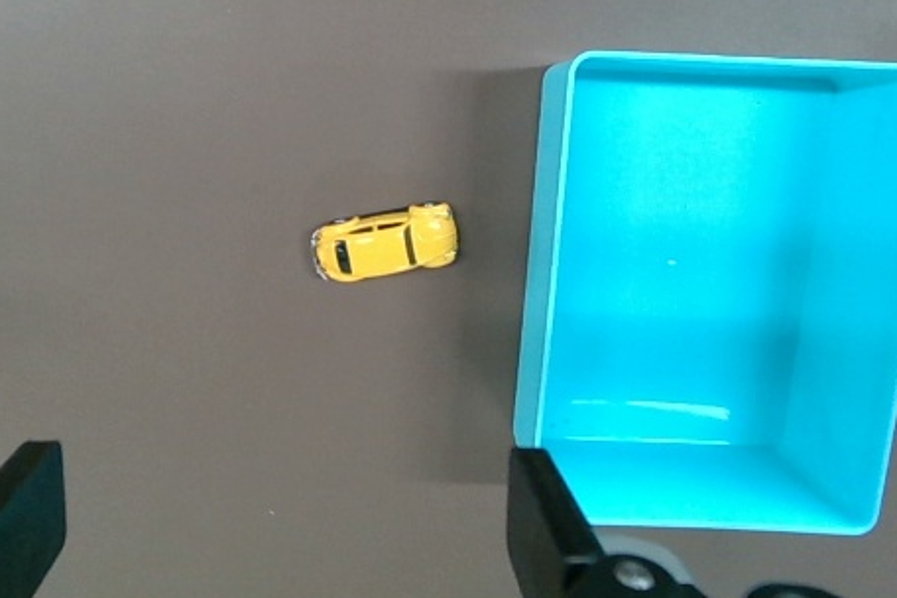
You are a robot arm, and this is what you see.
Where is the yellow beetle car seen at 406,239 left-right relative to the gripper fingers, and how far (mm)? 60 mm to the right
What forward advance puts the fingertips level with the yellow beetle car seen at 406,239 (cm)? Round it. 39 cm
